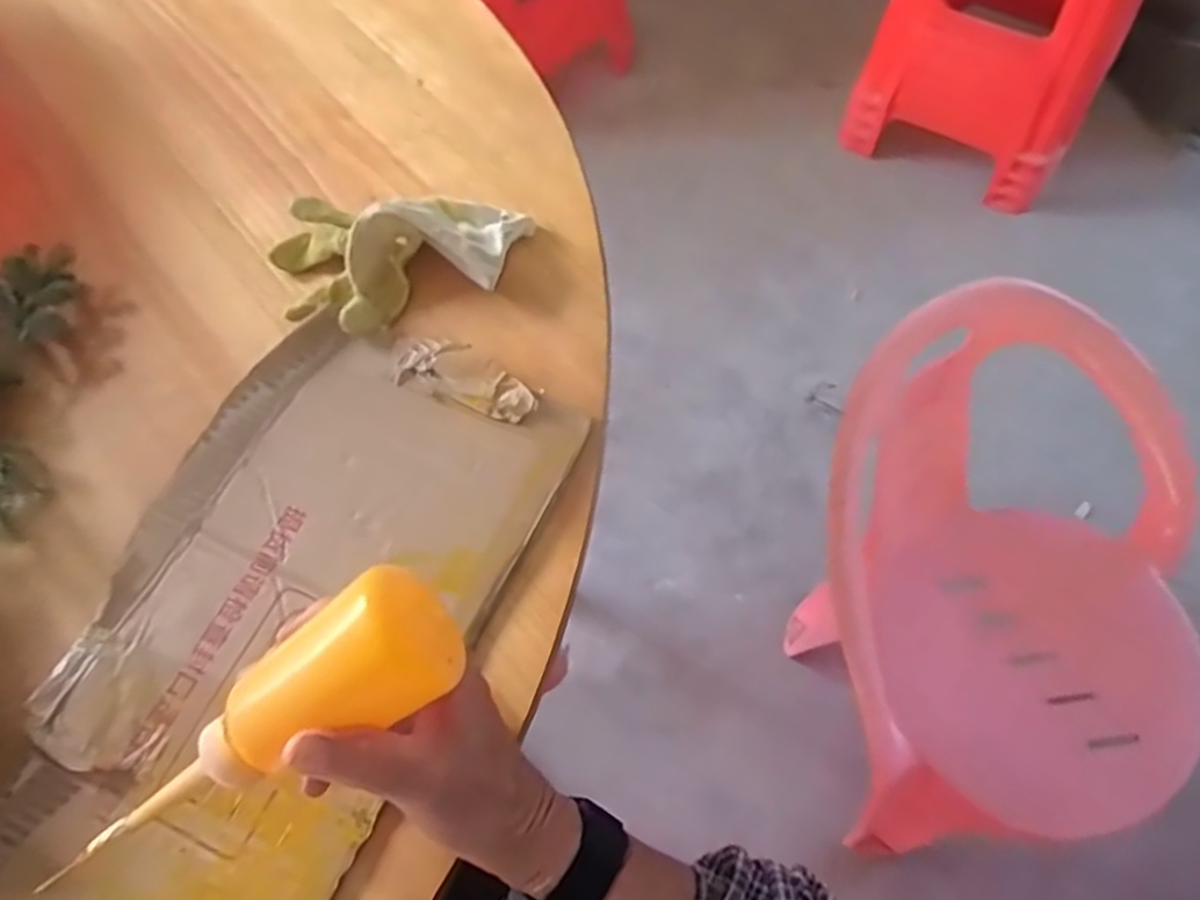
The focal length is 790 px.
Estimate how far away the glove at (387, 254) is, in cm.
49.2
